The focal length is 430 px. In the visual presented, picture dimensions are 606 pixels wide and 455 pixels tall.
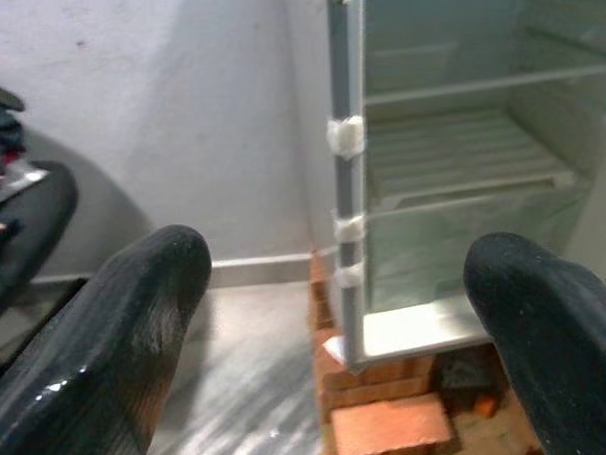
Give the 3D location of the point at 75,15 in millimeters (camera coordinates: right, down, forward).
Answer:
(-404, -378, 758)

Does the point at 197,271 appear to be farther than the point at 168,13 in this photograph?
No

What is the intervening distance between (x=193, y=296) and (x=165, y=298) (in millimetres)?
20

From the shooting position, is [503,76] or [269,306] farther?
[269,306]

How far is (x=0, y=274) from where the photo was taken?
619 mm

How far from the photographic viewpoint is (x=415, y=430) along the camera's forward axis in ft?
2.53

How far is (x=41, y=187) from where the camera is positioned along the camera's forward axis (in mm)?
768

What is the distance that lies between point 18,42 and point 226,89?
0.38 metres

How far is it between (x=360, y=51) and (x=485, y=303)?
1.169 feet

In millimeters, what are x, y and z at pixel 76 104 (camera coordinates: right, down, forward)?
(-451, -245, 853)

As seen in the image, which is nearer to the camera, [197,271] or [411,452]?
[197,271]

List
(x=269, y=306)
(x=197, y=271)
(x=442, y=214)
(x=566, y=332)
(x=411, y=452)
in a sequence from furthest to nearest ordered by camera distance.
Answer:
(x=269, y=306) > (x=411, y=452) > (x=442, y=214) > (x=197, y=271) > (x=566, y=332)

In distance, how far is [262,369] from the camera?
0.96 m

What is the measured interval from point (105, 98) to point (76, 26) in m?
0.13

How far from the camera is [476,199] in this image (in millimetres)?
615

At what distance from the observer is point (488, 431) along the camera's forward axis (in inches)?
31.85

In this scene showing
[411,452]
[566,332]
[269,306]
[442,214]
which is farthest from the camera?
[269,306]

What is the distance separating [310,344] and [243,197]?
14.82 inches

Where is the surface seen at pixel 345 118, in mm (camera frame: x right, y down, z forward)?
(44, -110, 430)

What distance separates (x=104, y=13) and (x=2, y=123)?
0.867ft

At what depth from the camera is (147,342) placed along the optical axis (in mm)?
69

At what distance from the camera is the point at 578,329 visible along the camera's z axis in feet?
0.20

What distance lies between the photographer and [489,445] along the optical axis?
79.0 centimetres
